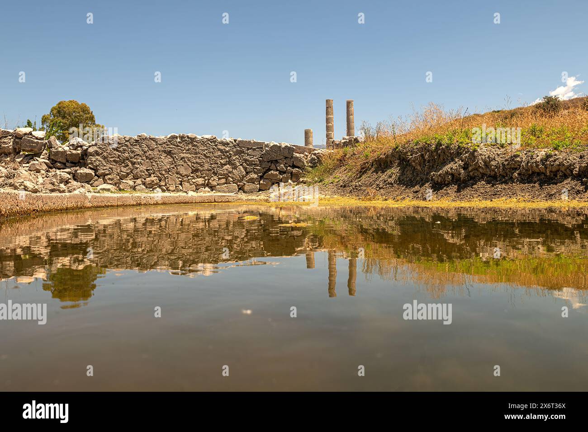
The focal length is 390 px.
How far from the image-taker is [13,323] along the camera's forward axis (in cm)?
214

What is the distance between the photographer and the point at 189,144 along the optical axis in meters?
17.6

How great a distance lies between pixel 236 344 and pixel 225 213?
8.02 meters

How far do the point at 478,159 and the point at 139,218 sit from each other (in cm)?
941

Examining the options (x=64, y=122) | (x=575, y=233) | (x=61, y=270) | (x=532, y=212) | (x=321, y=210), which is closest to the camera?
(x=61, y=270)

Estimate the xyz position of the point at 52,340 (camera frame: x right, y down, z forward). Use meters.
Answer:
(-1.16, 0.59, 1.88)

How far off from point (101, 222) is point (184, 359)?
6.69 metres

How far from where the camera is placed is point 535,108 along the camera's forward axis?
78.4 feet

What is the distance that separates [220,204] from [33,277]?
35.2 ft

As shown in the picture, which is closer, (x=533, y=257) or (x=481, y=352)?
(x=481, y=352)

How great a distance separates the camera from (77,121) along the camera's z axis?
37.3 metres

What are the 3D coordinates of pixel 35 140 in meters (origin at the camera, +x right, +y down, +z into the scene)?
(-10.72, -3.13, 16.33)

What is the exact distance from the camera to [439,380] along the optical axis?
1.45m

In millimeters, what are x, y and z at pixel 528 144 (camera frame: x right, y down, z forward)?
(6817, -2088, 11445)

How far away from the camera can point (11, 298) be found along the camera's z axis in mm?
2578

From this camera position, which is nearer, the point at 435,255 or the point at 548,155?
the point at 435,255

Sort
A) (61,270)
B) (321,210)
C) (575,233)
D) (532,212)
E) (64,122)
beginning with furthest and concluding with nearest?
(64,122)
(321,210)
(532,212)
(575,233)
(61,270)

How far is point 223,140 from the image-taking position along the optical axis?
58.5 feet

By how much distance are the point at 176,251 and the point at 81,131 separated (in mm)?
35692

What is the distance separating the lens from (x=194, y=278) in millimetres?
3068

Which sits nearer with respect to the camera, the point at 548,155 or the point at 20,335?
the point at 20,335

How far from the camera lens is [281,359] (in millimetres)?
1641
